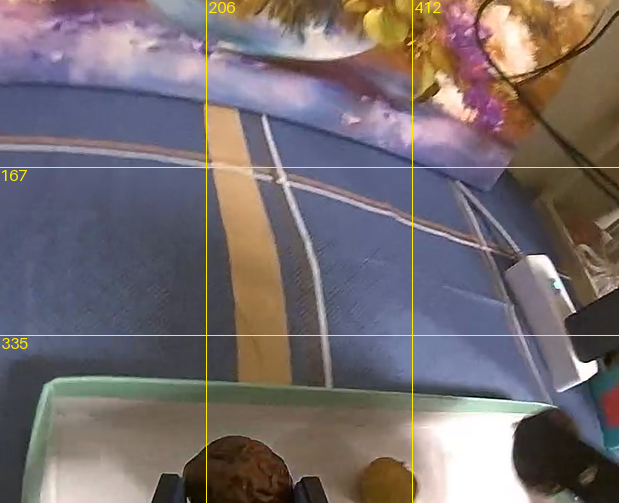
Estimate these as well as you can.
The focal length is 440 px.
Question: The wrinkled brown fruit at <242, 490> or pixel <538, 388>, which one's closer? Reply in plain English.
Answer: For pixel <538, 388> versus the wrinkled brown fruit at <242, 490>, closer to the camera is the wrinkled brown fruit at <242, 490>.

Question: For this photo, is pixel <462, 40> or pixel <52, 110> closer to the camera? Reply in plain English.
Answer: Between pixel <462, 40> and pixel <52, 110>, the one that comes first in depth is pixel <52, 110>.

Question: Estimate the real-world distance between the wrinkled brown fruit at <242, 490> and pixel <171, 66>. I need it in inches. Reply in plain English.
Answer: The wrinkled brown fruit at <242, 490> and pixel <171, 66> sit about 10.2 in from each other.

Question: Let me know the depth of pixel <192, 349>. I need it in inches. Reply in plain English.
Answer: Along the camera's viewing axis, pixel <192, 349> is 6.8 in out.

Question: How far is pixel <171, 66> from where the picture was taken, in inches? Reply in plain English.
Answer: The estimated depth of pixel <171, 66> from the camera is 10.5 in.

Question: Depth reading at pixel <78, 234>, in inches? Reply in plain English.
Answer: The camera sees pixel <78, 234> at a depth of 7.1 in.

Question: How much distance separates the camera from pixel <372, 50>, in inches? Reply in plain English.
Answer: Seen from the camera, pixel <372, 50> lies at a depth of 11.8 in.

